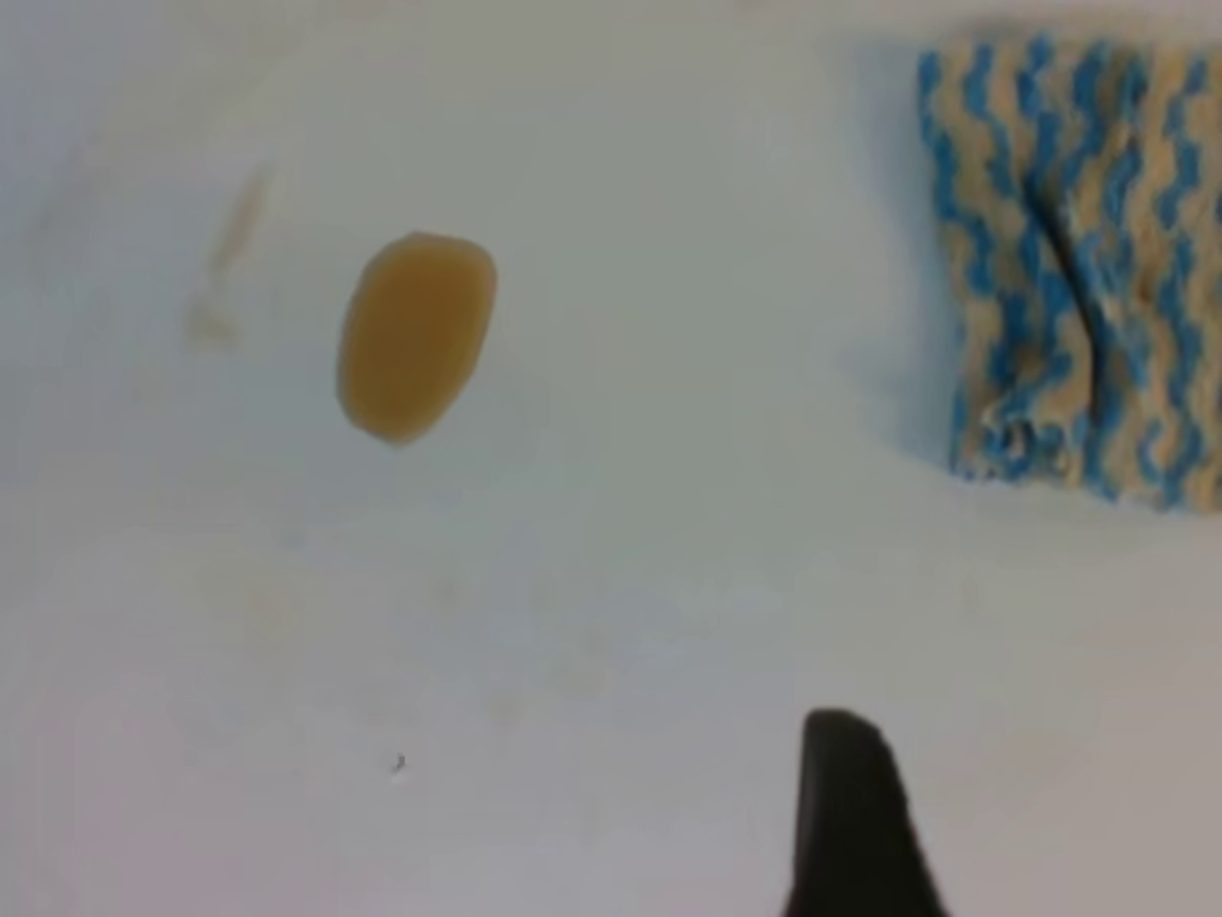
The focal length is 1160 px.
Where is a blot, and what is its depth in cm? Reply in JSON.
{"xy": [415, 335], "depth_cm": 35.2}
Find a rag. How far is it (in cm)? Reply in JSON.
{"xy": [1074, 258], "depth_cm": 28.6}
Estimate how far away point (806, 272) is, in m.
0.314
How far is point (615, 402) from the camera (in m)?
0.329
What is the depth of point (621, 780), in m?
0.319
